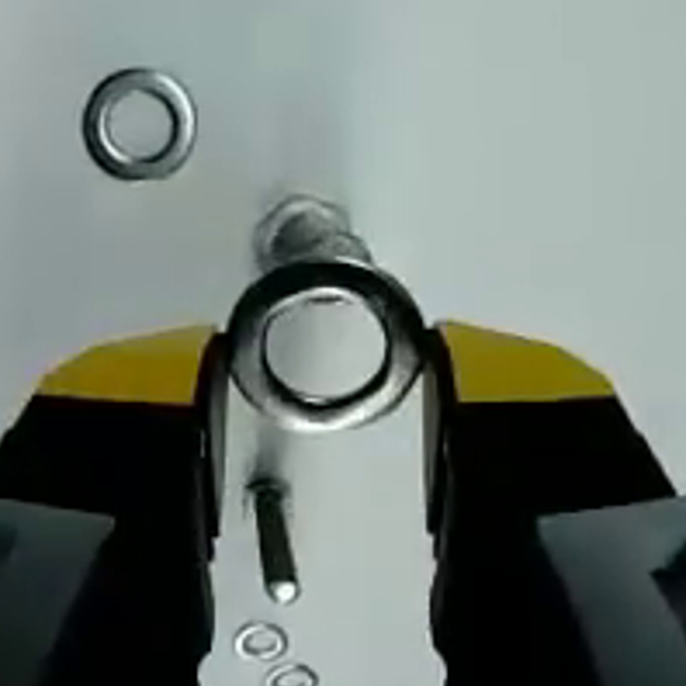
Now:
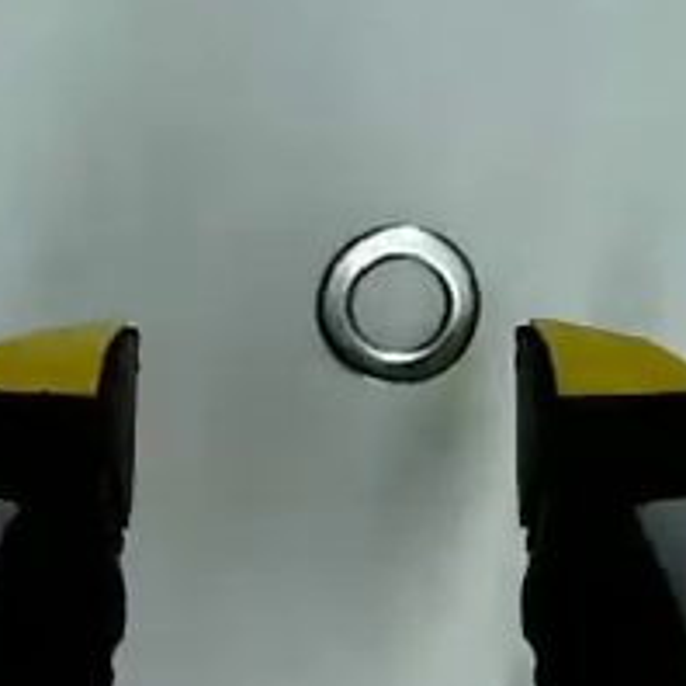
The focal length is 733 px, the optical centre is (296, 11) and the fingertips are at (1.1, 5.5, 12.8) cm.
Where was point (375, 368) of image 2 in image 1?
[126, 171]
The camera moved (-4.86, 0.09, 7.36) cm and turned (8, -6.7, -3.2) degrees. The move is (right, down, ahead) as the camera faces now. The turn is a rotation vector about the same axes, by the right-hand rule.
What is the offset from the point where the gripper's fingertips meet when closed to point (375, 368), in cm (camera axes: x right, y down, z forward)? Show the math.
In image 1: (126, 171)
Lens distortion: too large to triangulate
Depth by eye ≈ 14.8 cm
Right of the camera ≈ 1.7 cm
Down from the camera ≈ 7.9 cm
From the fingertips = (right, down, depth) − fingertips = (1.7, 7.9, 14.8) − (1.1, 5.5, 12.8) = (0.6, 2.4, 2.0) cm
Would the fingertips close on that exact spot? no
